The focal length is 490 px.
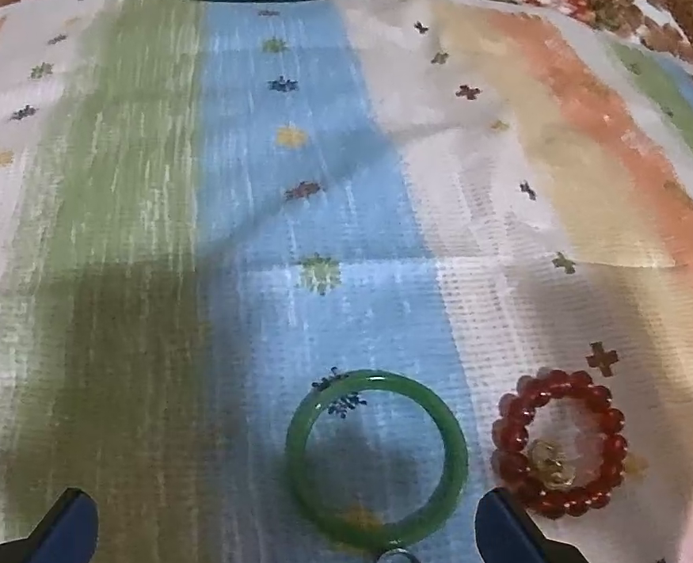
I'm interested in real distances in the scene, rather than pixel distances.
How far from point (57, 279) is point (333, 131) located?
7.34 inches

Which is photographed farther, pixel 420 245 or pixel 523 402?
pixel 420 245

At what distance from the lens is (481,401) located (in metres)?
0.207

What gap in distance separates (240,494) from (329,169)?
0.610ft

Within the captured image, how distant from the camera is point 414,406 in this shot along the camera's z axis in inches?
7.93

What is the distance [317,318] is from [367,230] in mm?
60

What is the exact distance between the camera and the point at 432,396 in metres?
0.205

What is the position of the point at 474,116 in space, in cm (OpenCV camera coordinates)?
(9.6, -12.4, 33.9)

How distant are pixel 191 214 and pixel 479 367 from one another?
0.535ft

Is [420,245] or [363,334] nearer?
[363,334]

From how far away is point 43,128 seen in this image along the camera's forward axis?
0.273m

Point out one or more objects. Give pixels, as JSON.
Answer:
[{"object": "green bangle", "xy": [377, 458]}]

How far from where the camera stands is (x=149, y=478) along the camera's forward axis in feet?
0.537

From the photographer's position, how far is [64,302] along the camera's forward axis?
0.662ft

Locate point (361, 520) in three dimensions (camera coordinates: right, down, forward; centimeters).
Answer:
(0.7, 9.0, 17.0)

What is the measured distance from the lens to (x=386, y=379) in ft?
0.679

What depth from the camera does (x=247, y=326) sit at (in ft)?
0.692

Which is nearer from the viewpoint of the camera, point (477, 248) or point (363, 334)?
point (363, 334)
